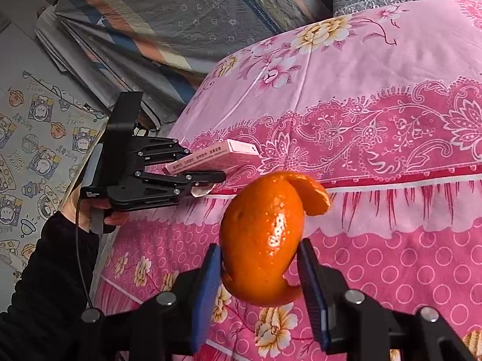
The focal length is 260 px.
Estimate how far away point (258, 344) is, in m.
0.20
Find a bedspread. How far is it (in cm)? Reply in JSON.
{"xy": [404, 98], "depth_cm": 24.4}
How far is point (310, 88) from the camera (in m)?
0.35
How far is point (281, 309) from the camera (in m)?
0.21
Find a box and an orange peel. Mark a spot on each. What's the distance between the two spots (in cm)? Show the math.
Box: at (212, 159), depth ≈ 29.3 cm
Orange peel: at (265, 236), depth ≈ 10.6 cm
Difference in the image plane ≈ 7.6 cm
Depth difference = 29.3 − 10.6 = 18.7 cm
Total distance = √(difference in the image plane² + depth difference²) = √(7.6² + 18.7²) = 20.2 cm
